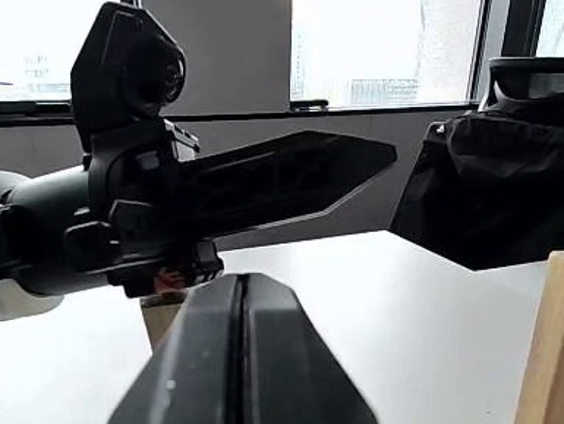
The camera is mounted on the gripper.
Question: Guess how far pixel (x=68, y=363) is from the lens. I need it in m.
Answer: It's 0.494 meters away.

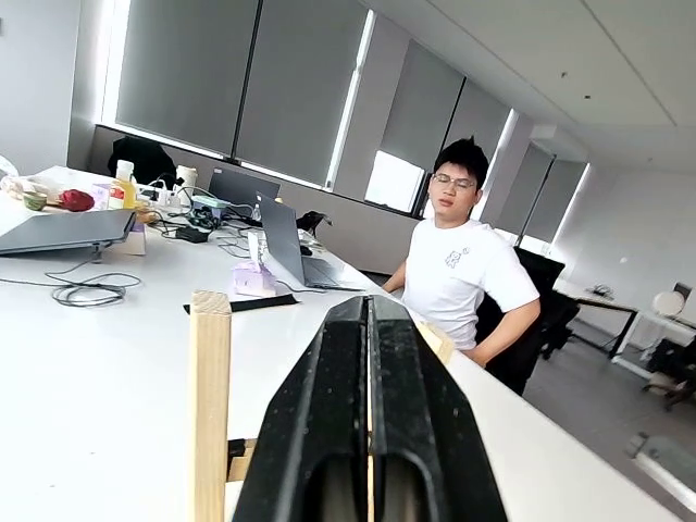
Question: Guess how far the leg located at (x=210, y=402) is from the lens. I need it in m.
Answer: It's 0.170 meters away.

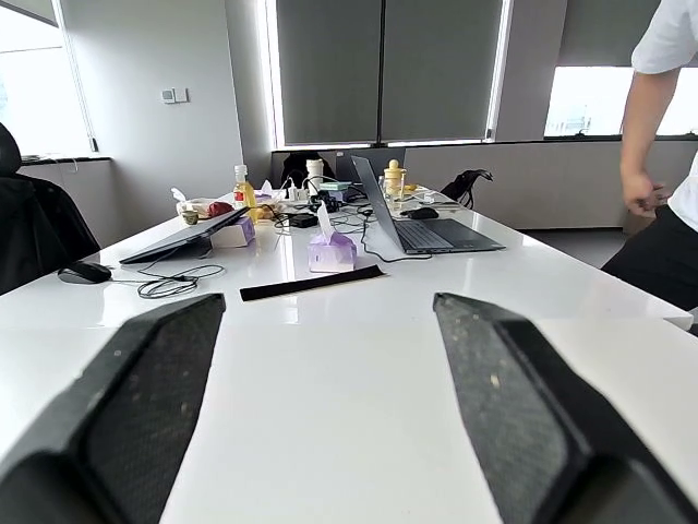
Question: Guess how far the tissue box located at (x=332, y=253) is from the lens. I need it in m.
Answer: It's 0.675 meters away.

